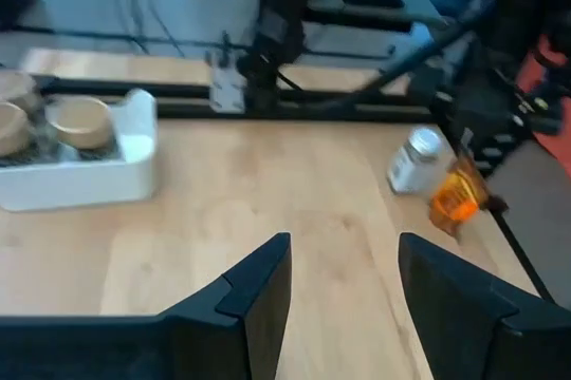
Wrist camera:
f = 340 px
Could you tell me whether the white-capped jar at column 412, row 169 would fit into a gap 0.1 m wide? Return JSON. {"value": true}
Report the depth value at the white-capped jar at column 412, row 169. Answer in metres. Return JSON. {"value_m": 0.506}
